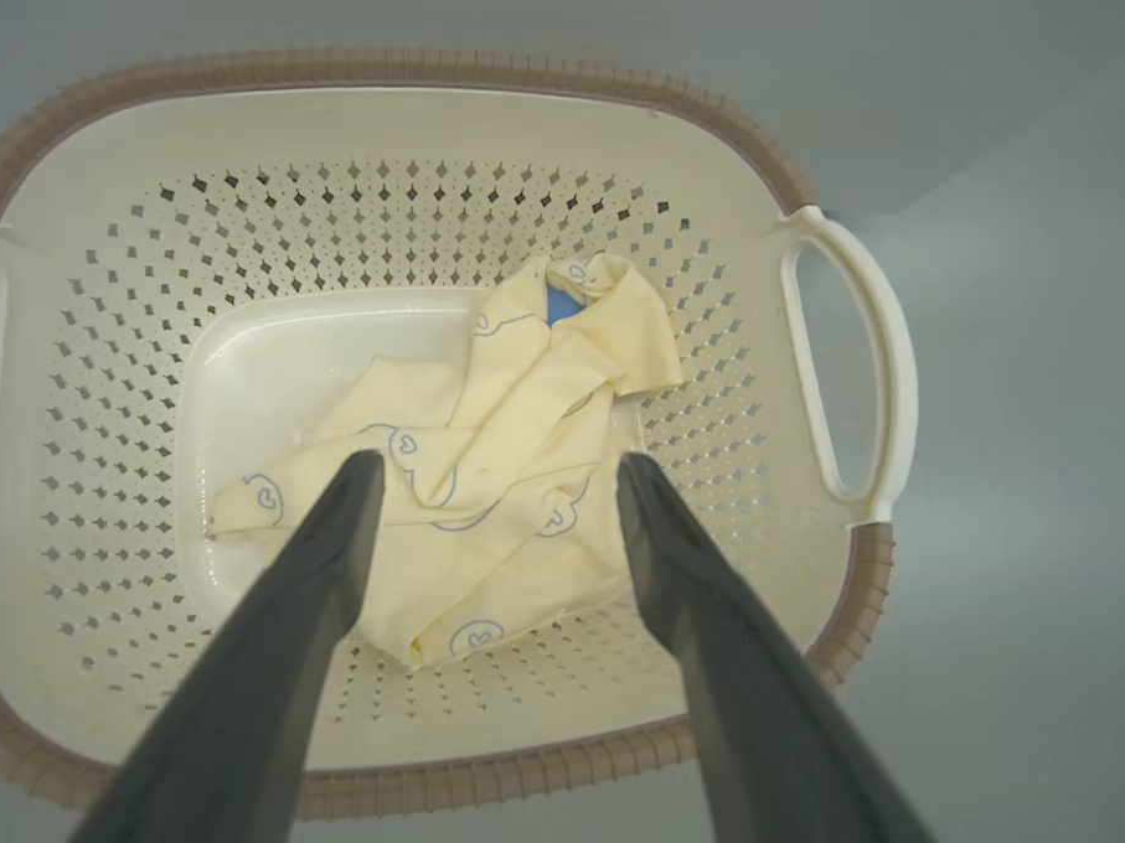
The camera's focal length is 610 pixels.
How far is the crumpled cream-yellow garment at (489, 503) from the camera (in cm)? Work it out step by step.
Real size ≈ 14.7 cm
Edge pixels: (396, 358), (562, 617)
Size in pixels = √((562 − 396)² + (617 − 358)²) = 308 px
Distance from the camera = focal length × real size ÷ size in pixels = 610 × 14.7 ÷ 308 = 29.1 cm
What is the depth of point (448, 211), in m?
0.289
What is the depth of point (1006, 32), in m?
0.233
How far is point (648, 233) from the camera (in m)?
0.290
